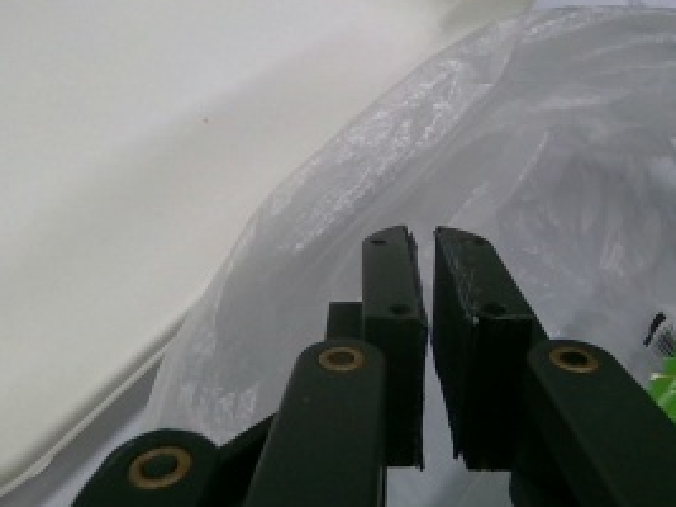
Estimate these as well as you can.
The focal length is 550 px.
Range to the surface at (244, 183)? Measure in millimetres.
176 millimetres

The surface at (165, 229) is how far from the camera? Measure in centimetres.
16.2 centimetres

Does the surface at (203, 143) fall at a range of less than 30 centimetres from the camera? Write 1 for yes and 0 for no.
1

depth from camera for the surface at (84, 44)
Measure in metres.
0.175 metres

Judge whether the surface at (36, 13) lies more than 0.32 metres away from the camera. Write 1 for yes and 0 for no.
0

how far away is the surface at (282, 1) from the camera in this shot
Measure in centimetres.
21.0 centimetres

